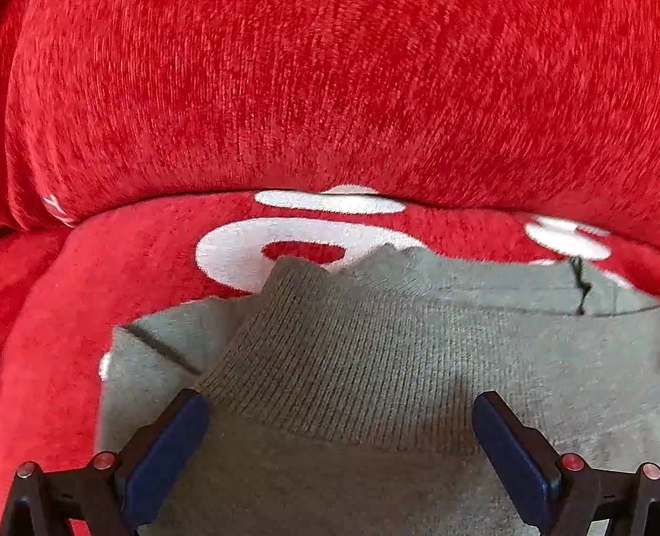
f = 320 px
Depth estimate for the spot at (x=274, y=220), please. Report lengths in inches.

8.0 inches, roughly.

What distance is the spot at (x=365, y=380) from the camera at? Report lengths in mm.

Around 124 millimetres.

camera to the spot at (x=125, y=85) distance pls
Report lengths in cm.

11.9 centimetres or so.

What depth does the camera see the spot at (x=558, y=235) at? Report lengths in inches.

I'd say 8.4 inches.

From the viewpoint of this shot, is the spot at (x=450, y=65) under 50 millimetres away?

No.

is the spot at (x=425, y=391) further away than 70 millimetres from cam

Yes.

